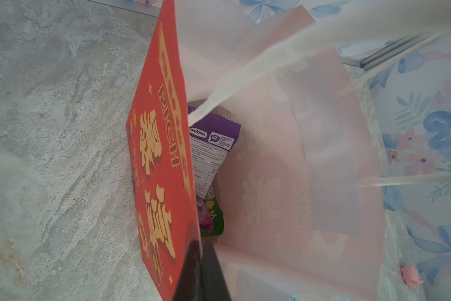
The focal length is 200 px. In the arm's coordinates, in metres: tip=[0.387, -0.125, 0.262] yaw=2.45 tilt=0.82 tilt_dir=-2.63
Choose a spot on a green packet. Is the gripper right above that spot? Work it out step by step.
Green packet: at (211, 202)
Where the gripper would land: (145, 215)
Offset right in the picture ~ 0.094 m
Offset up in the picture ~ 0.018 m
Picture right, in the arm's axes = (cos(yaw), sin(yaw)) = (cos(2.45), sin(2.45)) = (-0.770, 0.638)
Picture up, in the arm's axes = (-sin(yaw), cos(yaw)) = (-0.638, -0.770)
Move = offset right * picture right + offset up * picture up = 0.094 * (-0.770, 0.638) + 0.018 * (-0.638, -0.770) = (-0.084, 0.046) m
Target = tip + move = (0.387, -0.125) + (-0.084, 0.046) = (0.303, -0.079) m
Length of the move = sqrt((-0.084)**2 + 0.046**2) = 0.096 m
Lined up (within 0.02 m)? 0.096 >= 0.02, so no
